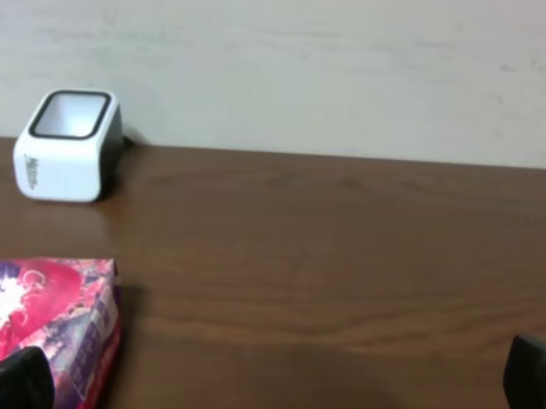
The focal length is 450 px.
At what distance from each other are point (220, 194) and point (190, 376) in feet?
0.808

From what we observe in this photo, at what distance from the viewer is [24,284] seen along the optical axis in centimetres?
27.0

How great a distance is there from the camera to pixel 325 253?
41.2cm

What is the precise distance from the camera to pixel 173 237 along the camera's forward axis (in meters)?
0.423

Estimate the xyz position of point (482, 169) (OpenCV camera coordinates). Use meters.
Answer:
(0.276, -0.046, 0.597)

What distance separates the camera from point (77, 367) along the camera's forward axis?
9.02 inches

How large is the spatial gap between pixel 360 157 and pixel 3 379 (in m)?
0.564

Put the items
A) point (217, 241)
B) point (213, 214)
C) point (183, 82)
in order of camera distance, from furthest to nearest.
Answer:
point (183, 82) → point (213, 214) → point (217, 241)

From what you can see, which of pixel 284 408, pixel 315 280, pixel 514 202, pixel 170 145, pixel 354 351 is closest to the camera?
pixel 284 408

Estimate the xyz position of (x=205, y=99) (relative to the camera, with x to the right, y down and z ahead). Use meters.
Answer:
(-0.086, -0.133, 0.579)

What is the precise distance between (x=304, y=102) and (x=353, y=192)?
5.50 inches

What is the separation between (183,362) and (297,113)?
375 mm

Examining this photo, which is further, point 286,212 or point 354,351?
point 286,212

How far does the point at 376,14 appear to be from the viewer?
52.6 cm

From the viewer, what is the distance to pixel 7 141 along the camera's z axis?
1.959ft

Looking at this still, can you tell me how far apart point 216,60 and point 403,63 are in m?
0.226

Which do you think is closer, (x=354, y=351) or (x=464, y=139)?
(x=354, y=351)

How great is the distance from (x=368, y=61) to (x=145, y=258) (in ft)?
1.157

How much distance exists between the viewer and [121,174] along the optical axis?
1.738 feet

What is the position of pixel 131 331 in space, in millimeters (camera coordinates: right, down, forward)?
(-101, 91, 319)

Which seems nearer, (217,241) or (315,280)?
(315,280)

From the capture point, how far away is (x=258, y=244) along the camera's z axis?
0.420 metres

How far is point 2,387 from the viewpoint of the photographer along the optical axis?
3.01 inches
